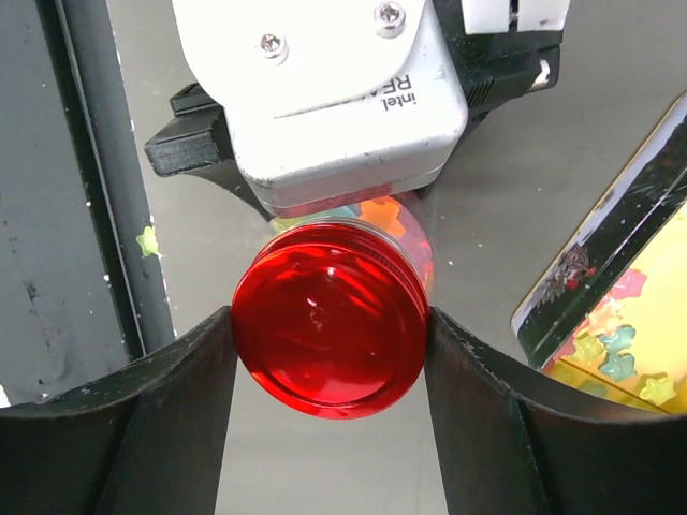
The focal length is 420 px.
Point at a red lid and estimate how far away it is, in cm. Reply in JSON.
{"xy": [327, 327], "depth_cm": 13.4}
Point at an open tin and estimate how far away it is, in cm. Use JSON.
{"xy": [569, 279], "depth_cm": 23.3}
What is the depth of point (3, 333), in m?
0.314
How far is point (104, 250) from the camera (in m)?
0.289
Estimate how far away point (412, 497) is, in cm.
34.3
